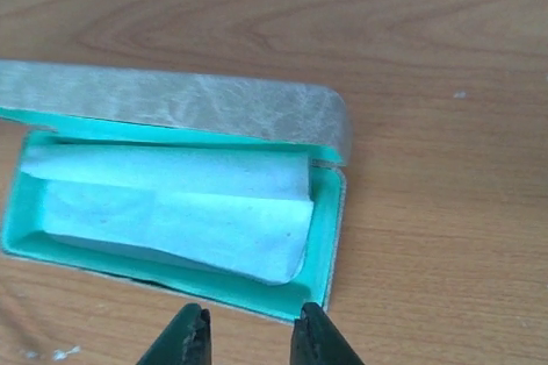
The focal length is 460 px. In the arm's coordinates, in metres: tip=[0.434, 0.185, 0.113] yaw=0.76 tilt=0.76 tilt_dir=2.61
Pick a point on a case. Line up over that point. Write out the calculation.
Case: at (66, 102)
Going straight down, the gripper lands at: (313, 299)
Offset right in the image ≈ -0.065 m
Offset up in the image ≈ 0.063 m
Image right, in the arm's axes = (cos(yaw), sin(yaw)) = (cos(0.76), sin(0.76)) = (0.725, 0.689)
Image up, in the arm's axes = (-sin(yaw), cos(yaw)) = (-0.689, 0.725)
Move = offset right × image right + offset up × image up = -0.065 × (0.725, 0.689) + 0.063 × (-0.689, 0.725) = (-0.091, 0.001) m
Goal = tip + move = (0.434, 0.185) + (-0.091, 0.001) = (0.343, 0.186) m
Distance to move = √((-0.091)² + 0.001²) = 0.091 m
Lined up before moving (within 0.02 m)? 0.091 ≥ 0.02, so no
